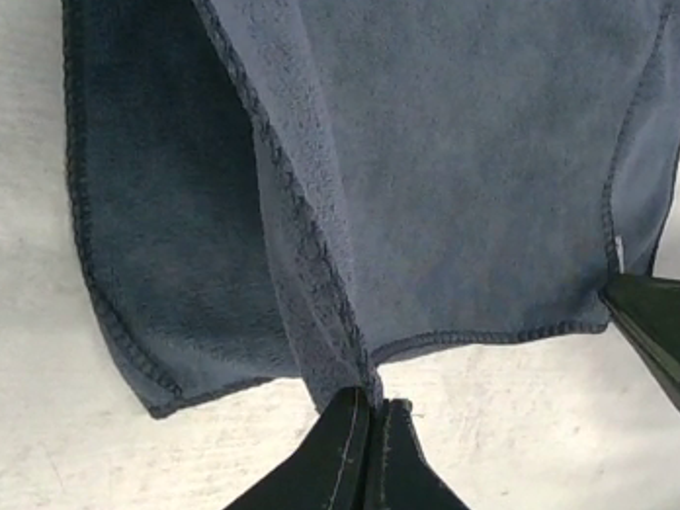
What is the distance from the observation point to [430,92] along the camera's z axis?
0.910 ft

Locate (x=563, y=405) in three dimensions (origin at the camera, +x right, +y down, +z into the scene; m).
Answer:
(0.124, 0.083, 0.412)

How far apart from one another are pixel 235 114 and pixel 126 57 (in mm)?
37

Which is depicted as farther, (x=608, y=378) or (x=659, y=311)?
(x=608, y=378)

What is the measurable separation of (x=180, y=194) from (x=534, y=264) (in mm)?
171

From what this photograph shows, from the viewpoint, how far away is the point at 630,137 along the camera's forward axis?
0.352 metres

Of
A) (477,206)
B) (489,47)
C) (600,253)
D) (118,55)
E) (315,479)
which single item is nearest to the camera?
(315,479)

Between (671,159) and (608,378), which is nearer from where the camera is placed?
(671,159)

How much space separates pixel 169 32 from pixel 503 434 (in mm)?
263

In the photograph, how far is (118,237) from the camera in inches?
9.34

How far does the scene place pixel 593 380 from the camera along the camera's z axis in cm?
41.9

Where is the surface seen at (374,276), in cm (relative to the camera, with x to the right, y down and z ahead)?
(1.3, 0.9, 29.4)

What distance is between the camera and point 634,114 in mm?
346

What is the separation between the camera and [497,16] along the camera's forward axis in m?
0.283

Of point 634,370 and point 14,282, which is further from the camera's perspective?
point 634,370

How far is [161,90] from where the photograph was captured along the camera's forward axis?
22.8 centimetres

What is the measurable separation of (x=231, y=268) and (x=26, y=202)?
0.067m

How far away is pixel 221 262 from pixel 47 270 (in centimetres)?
5.4

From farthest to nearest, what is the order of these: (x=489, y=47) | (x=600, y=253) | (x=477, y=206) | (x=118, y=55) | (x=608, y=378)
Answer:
(x=608, y=378) → (x=600, y=253) → (x=477, y=206) → (x=489, y=47) → (x=118, y=55)

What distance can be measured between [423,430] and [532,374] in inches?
2.78

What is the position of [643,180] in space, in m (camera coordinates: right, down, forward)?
(0.150, -0.037, 0.373)

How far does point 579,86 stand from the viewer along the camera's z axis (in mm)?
319

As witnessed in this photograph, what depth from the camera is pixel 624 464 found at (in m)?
0.477
